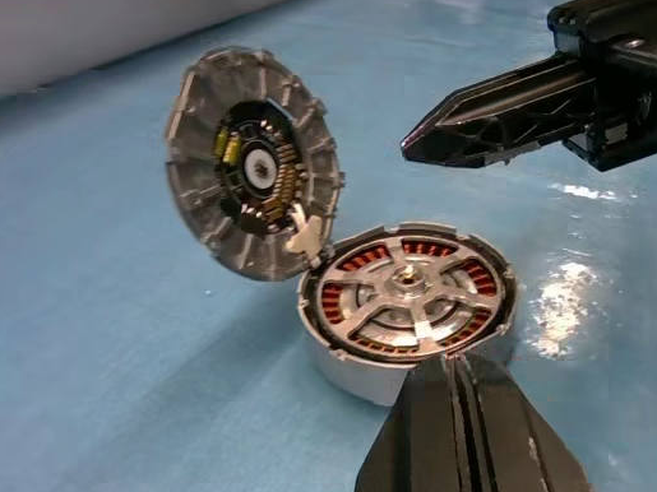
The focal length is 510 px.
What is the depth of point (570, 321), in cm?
24.1
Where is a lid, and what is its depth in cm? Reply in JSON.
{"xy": [253, 166], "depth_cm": 20.1}
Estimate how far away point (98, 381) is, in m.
0.215
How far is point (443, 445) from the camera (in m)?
0.072
